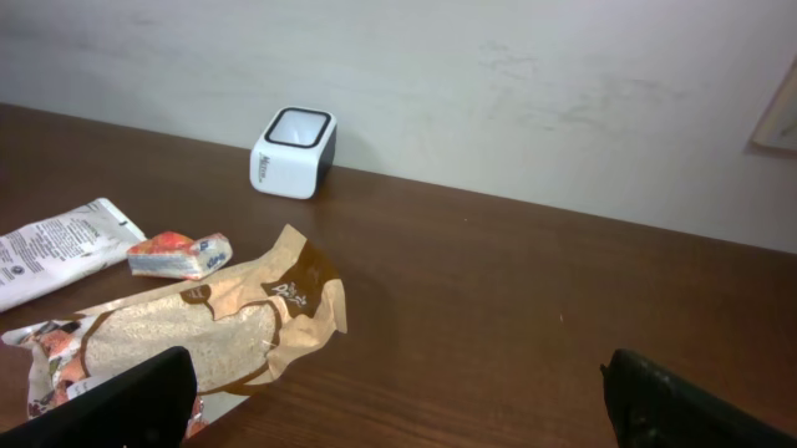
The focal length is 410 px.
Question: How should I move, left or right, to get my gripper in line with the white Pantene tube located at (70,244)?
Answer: Going by the photo, left.

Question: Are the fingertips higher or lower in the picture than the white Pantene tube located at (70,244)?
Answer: In the picture, the fingertips appear lower than the white Pantene tube located at (70,244).

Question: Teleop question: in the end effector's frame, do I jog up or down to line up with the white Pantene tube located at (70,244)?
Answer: You'd move down.

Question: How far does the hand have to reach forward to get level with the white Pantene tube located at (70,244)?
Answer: 0.235 m more.

